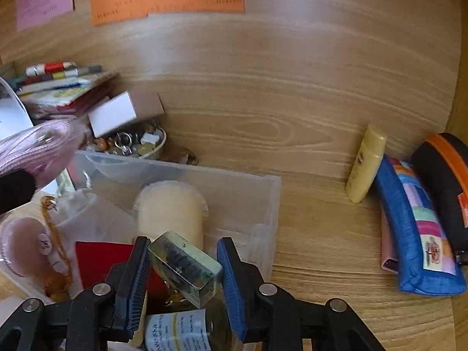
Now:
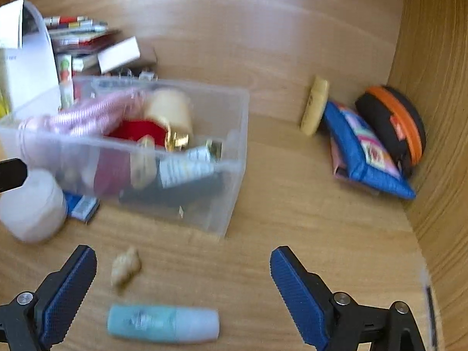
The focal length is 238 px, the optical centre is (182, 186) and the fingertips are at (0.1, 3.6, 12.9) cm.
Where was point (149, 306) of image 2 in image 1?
out of view
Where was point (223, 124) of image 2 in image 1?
[247, 215]
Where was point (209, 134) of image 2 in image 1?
[229, 227]
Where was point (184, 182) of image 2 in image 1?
out of view
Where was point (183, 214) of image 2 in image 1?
out of view
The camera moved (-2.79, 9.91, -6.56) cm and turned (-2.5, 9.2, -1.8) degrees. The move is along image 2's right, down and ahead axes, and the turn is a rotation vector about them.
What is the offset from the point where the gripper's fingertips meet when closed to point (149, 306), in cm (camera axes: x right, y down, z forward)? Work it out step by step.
Same point in image 1: out of view, so can't triangulate
Depth ≈ 14.1 cm
Right of the camera ≈ -2.1 cm
Down from the camera ≈ 7.9 cm
From the fingertips = (right, down, depth) - fingertips = (-2.1, 7.9, 14.1) - (0.1, 3.6, 12.9) = (-2.2, 4.3, 1.2) cm
Would closing now pinch that exact spot? no
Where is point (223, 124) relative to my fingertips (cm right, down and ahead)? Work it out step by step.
Same point in image 1: (247, 215)
Lens distortion: small
Without the rotation = (247, 215) rotated by (2.5, -9.2, 1.8) degrees = (206, 205)
Shift in y = 205 - 124 = 81 px
Pixels from centre = 205 - 186 = 19 px
Depth = (focal length · move down - pixels from centre · move ahead) / shift = (238 · 9.91 - 19 · (-6.56)) / 81 = (2358.58 - (-124.64)) / 81 = 2483.22 / 81 = 30.7 cm
Right of the camera ≈ 5.5 cm
Down from the camera ≈ -8.2 cm
From the fingertips = (right, down, depth) - fingertips = (5.5, -8.2, 30.7) - (0.1, 3.6, 12.9) = (5.4, -11.8, 17.8) cm
Would closing now pinch that exact spot? no
